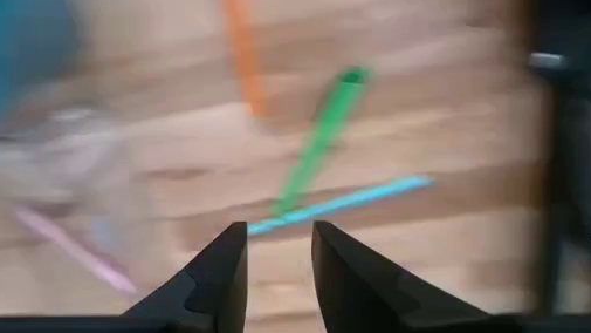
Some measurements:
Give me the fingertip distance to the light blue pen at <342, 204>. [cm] 23.3 cm
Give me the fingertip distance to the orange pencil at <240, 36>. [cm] 20.5 cm
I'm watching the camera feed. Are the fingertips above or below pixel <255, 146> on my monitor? below
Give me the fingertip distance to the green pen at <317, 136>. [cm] 20.6 cm
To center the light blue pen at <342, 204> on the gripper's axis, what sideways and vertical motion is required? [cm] right 7.0 cm, down 8.6 cm
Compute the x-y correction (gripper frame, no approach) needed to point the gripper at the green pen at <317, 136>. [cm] right 4.4 cm, down 2.4 cm
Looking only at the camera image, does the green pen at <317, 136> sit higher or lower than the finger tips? higher
